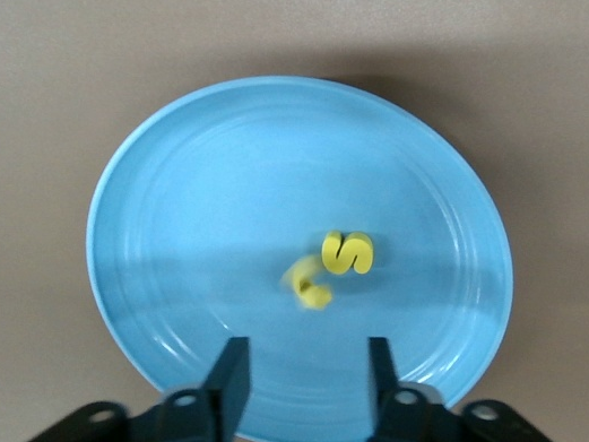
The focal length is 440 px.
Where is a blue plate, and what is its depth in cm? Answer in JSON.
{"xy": [174, 201], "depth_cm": 20.9}
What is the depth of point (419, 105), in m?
0.192
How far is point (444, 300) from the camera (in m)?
0.214
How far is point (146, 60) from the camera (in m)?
0.196
